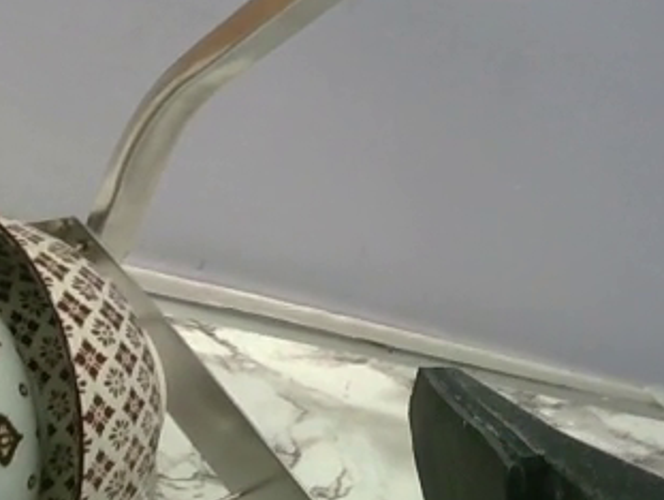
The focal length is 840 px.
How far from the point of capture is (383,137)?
1.432 feet

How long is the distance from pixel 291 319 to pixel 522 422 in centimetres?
36.7

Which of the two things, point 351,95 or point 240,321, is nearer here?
point 351,95

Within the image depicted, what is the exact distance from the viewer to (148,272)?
437mm

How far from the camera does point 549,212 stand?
19.37 inches

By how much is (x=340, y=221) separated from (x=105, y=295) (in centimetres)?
26.5

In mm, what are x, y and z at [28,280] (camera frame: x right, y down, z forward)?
(-72, 7, 193)

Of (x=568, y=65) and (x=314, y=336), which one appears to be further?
(x=314, y=336)

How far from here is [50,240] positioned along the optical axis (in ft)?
0.68

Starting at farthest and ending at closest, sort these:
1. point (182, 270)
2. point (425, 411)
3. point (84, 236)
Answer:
1. point (182, 270)
2. point (84, 236)
3. point (425, 411)

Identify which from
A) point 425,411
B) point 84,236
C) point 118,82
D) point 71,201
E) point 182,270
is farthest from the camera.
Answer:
point 182,270

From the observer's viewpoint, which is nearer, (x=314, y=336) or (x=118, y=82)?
(x=118, y=82)

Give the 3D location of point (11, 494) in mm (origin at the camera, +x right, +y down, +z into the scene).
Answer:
(-68, 52, 170)

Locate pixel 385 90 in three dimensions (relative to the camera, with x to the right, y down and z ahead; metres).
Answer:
(0.025, -0.077, 0.420)

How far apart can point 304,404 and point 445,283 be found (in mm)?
133

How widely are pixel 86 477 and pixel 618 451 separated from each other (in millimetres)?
409

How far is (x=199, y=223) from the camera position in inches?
17.47

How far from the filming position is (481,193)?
473mm

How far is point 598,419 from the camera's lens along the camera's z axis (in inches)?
21.05

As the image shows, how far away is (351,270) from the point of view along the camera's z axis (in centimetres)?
48.6

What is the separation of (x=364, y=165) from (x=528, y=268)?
134mm

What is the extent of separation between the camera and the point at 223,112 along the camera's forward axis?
40.7cm

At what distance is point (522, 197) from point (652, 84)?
0.280 ft
